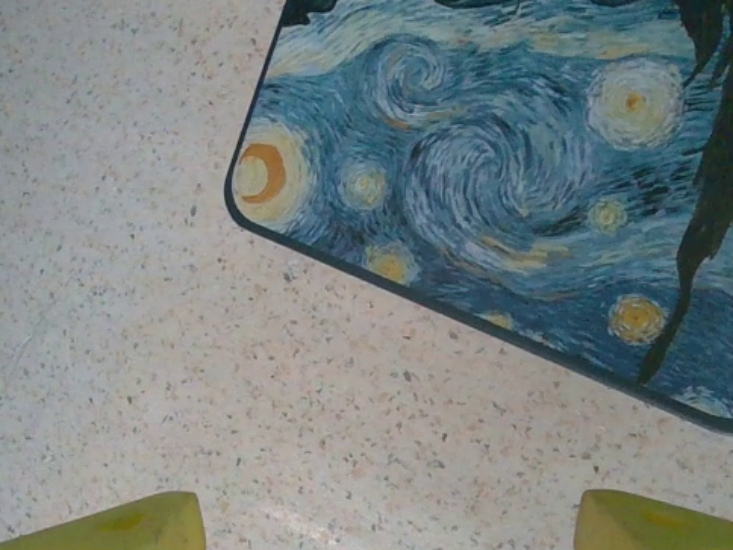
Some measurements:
Can you tell if the swirl-painted box at [529, 188] is more than 320 millimeters away from the camera? No
Give the depth of the spot at [644, 341] relative to the camera. ~146 millimeters
Has the spot at [645, 203] got more than 200 millimeters of space between it and the camera? No
I'm trying to figure out if the spot at [162, 312] or the spot at [306, 150] is closer to the camera. Which? The spot at [306, 150]
Measured from the camera, is the spot at [379, 494] farther than the spot at [229, 156]? No
